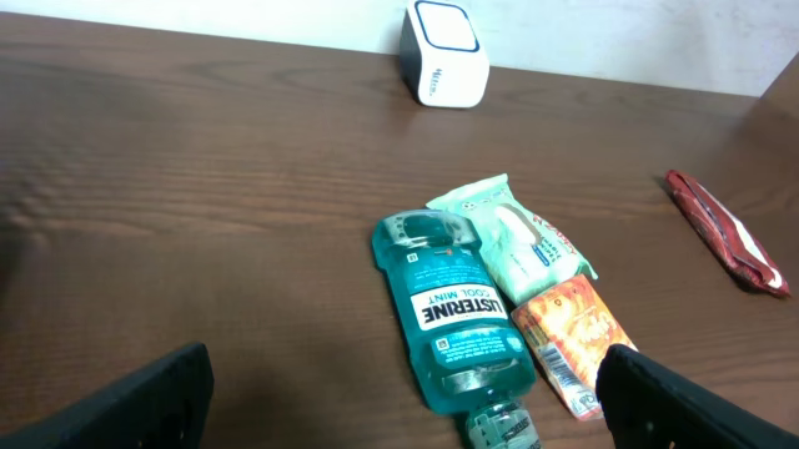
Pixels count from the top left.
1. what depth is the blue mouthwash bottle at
Approx. 21.2 cm.
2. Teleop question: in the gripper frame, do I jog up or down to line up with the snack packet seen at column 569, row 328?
Down.
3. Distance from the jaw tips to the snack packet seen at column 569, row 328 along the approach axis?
Approx. 11.6 cm.
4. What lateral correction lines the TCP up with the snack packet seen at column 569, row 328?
Right 9.9 cm.
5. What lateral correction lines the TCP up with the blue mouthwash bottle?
Right 3.6 cm.
